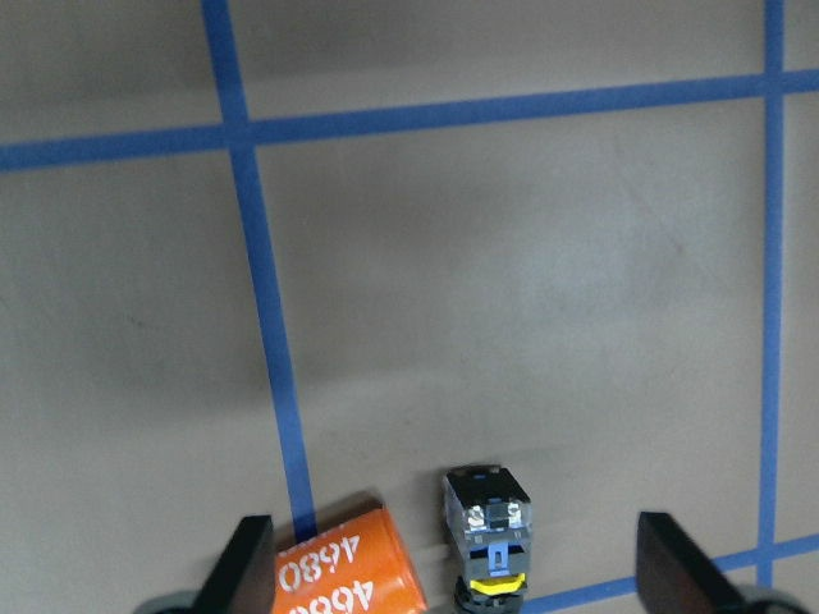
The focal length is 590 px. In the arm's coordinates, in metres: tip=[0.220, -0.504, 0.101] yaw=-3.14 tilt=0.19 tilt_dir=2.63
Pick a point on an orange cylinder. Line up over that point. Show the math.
Orange cylinder: pixel (351, 569)
Where the gripper would land: (401, 394)
Gap right in the picture: about -0.027 m
Gap up in the picture: about -0.056 m
Picture right, in the arm's axes = (cos(yaw), sin(yaw)) = (cos(-3.14), sin(-3.14)) = (-1.000, -0.002)
Picture up, in the arm's axes = (-sin(yaw), cos(yaw)) = (0.002, -1.000)
Move = gap right * picture right + gap up * picture up = -0.027 * (-1.000, -0.002) + (-0.056) * (0.002, -1.000) = (0.027, 0.056) m
New position = tip + move = (0.220, -0.504) + (0.027, 0.056) = (0.247, -0.448) m
Distance to move = sqrt(0.027^2 + 0.056^2) = 0.062 m
Lined up already (within 0.02 m)? 0.062 >= 0.02, so no
